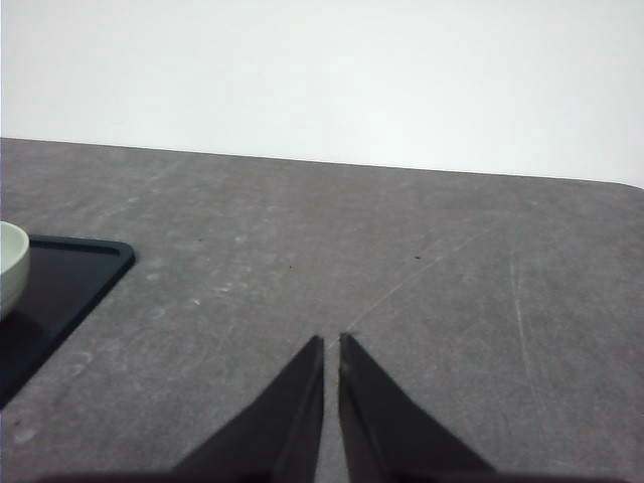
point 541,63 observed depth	646 millimeters
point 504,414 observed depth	293 millimeters
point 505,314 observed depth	389 millimeters
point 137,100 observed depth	708 millimeters
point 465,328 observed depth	369 millimeters
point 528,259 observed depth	480 millimeters
